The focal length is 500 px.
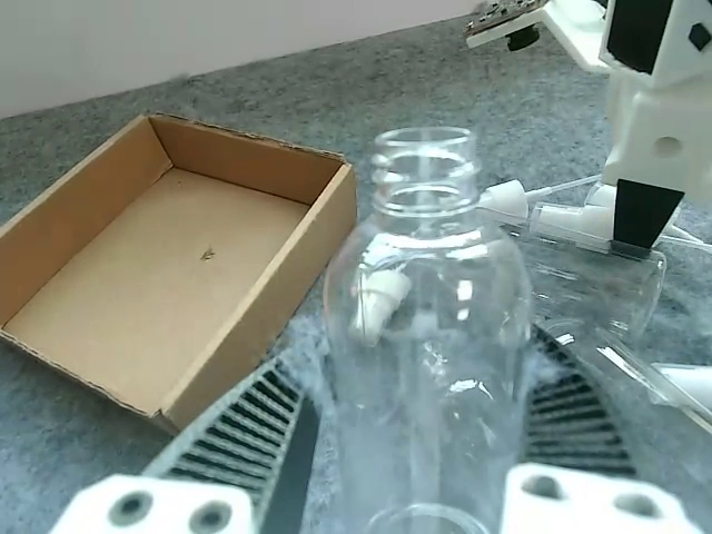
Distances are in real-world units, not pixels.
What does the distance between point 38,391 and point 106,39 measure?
0.286m

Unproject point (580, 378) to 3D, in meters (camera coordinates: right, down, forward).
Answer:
(0.045, 0.023, 0.102)

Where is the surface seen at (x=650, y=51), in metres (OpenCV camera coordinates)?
(0.101, -0.073, 0.172)

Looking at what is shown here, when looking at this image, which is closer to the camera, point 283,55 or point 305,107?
point 305,107

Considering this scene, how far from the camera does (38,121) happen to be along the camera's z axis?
0.412 m

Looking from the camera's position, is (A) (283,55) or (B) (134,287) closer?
(B) (134,287)

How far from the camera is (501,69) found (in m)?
0.383

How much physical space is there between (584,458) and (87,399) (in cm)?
23.2

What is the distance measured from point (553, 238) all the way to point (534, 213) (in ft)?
0.064

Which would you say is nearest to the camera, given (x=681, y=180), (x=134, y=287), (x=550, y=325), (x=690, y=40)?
(x=690, y=40)

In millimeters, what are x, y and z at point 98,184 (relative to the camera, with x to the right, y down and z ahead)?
(-154, -48, 301)

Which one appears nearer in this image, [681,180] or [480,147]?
[681,180]

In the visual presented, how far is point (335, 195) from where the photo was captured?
10.10 inches

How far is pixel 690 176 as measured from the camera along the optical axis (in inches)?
7.43

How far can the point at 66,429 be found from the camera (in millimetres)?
233

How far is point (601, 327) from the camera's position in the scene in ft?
0.773

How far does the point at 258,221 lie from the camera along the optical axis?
1.000 feet

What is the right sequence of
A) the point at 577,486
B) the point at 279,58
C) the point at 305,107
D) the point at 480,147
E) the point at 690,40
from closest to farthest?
1. the point at 577,486
2. the point at 690,40
3. the point at 480,147
4. the point at 305,107
5. the point at 279,58

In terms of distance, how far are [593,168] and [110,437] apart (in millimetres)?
298

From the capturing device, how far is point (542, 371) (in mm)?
107

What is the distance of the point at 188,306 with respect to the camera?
0.885 feet

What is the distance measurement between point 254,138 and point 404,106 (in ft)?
0.424

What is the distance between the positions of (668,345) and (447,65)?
10.48 inches
